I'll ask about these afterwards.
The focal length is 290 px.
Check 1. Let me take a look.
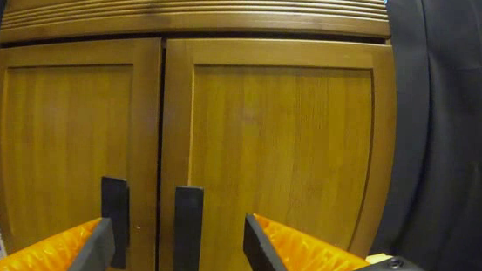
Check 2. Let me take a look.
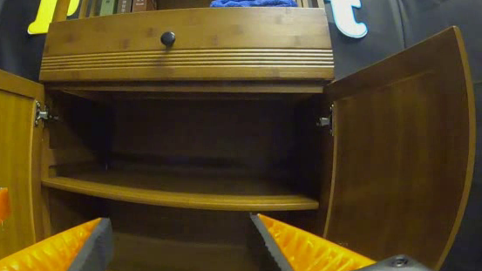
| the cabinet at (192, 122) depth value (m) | 0.818 |
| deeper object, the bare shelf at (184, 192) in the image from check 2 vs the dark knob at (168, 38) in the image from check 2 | bare shelf |
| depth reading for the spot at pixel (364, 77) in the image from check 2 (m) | 0.343 |
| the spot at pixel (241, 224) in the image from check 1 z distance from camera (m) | 0.315 |
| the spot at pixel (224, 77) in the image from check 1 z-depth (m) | 0.297 |
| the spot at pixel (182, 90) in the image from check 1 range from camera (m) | 0.296 |
